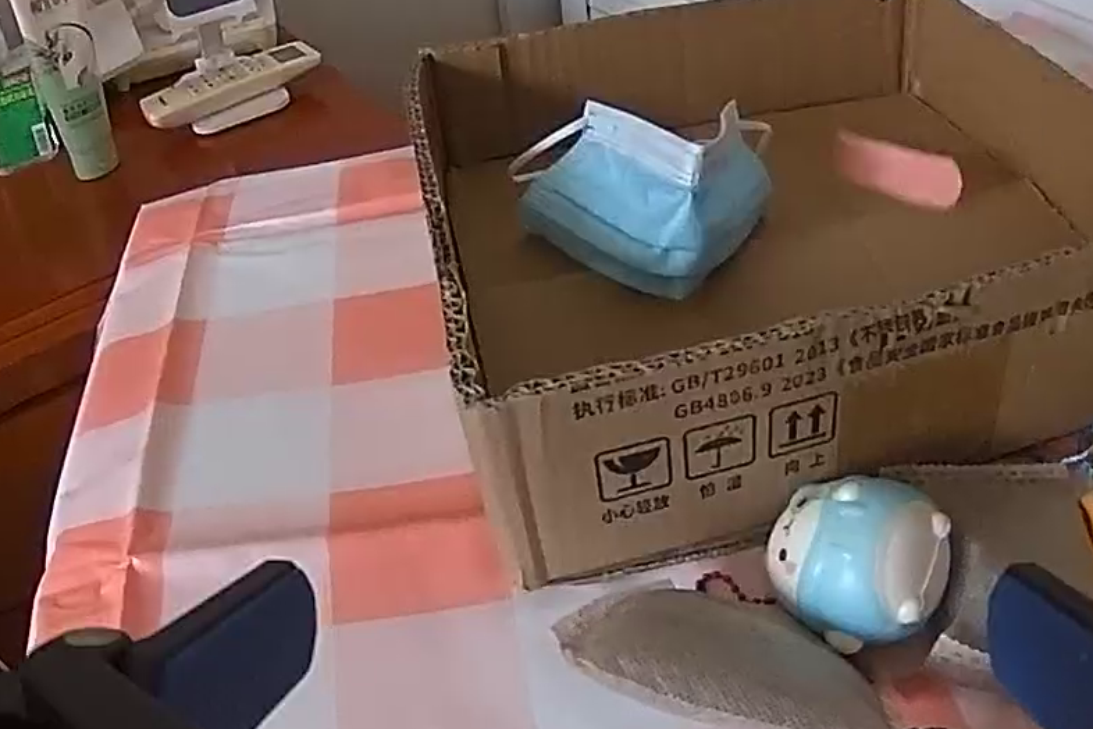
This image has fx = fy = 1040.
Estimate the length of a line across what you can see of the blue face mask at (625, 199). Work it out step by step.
Physical size ≈ 9.3 cm
Opposite edges: (521, 198), (766, 202)
Size in pixels = √((766 - 521)² + (202 - 198)²) = 245 px
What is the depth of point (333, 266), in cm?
42.9
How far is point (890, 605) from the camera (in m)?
0.247
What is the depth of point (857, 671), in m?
0.248
